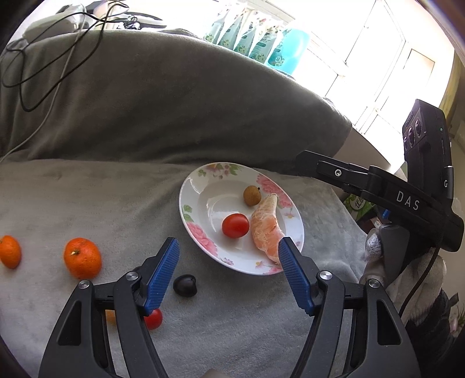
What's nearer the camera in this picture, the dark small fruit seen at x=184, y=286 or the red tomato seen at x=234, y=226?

the dark small fruit

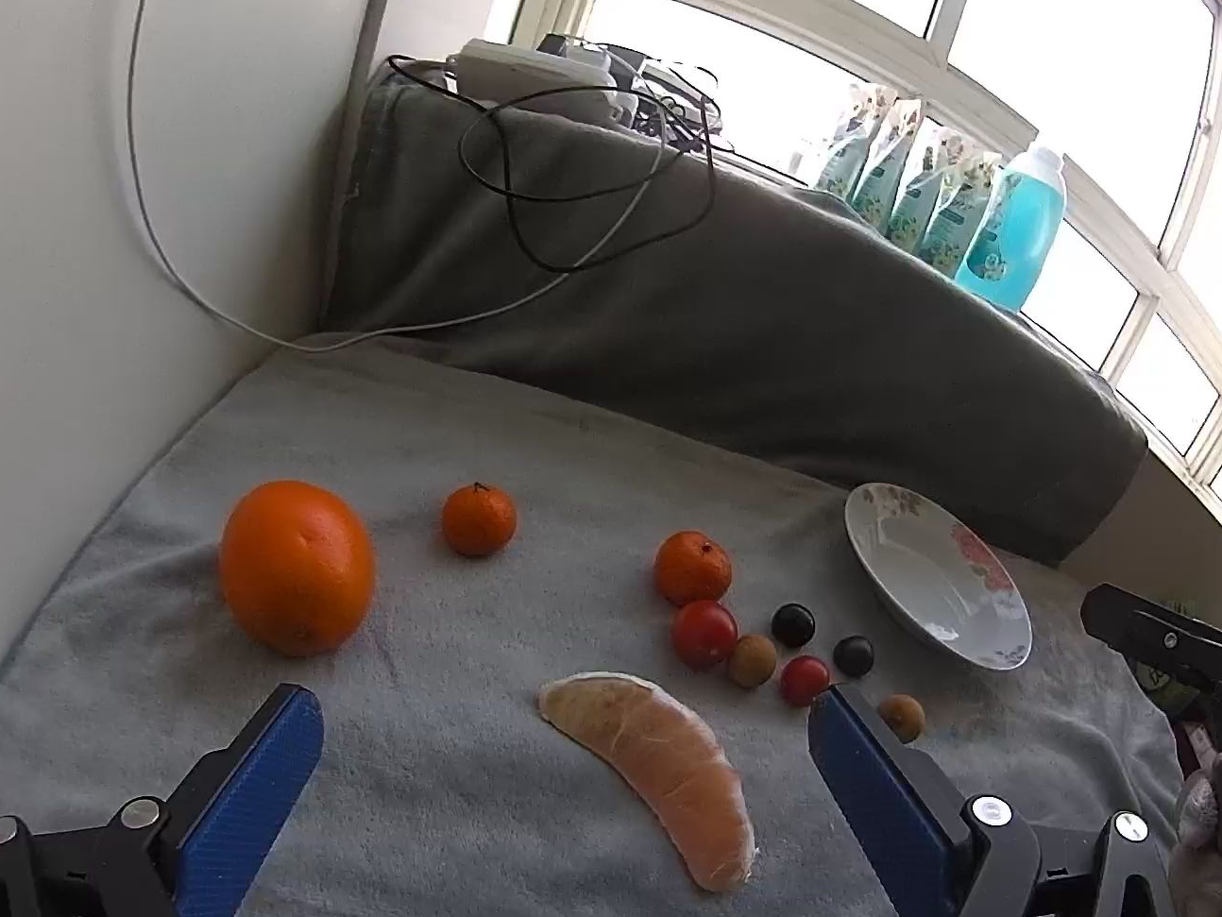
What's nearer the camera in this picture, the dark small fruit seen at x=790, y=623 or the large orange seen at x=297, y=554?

the large orange

